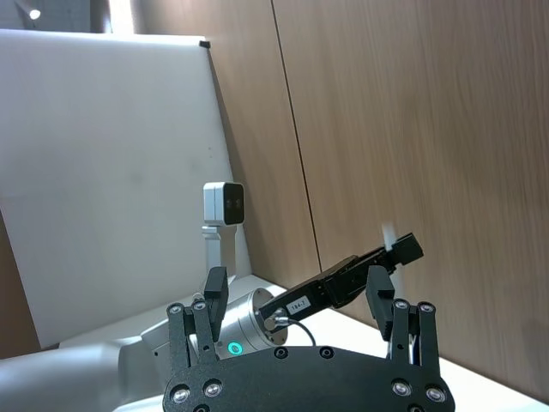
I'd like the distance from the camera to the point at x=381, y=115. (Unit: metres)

Roughly 0.458 m.

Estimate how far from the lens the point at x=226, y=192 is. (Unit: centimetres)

Approximately 32.8 cm.

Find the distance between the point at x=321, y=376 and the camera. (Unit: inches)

Approximately 4.3 in.

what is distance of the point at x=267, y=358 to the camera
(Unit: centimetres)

Depth: 11.7 cm.

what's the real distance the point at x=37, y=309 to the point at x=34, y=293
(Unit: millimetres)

Roughly 37 mm.

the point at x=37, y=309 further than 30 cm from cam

Yes.

